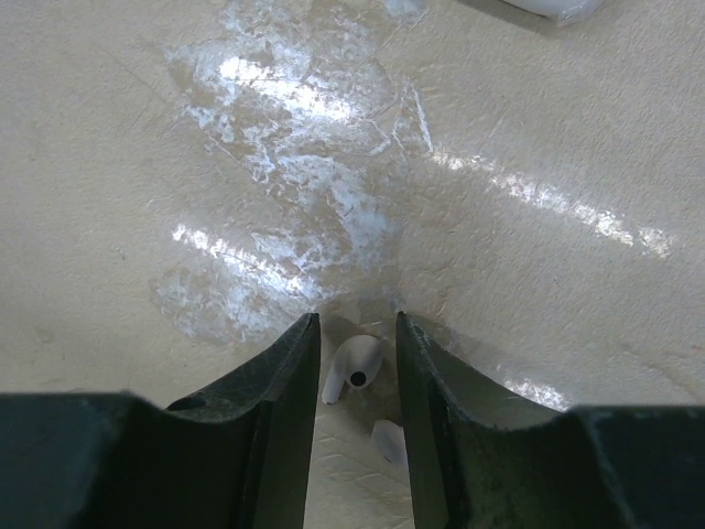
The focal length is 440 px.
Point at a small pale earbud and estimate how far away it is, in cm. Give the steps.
Pixel: (356, 366)
Opposite edges: (332, 364), (372, 378)
Size in pixels = √((372 - 332)² + (378 - 364)²) = 42 px
Physical size ≈ 1.6 cm
Distance = focal length × physical size / size in pixels = 440 × 1.6 / 42 = 16.8 cm
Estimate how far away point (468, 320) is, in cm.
14.8
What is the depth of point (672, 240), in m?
0.13
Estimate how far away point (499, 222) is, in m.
0.14
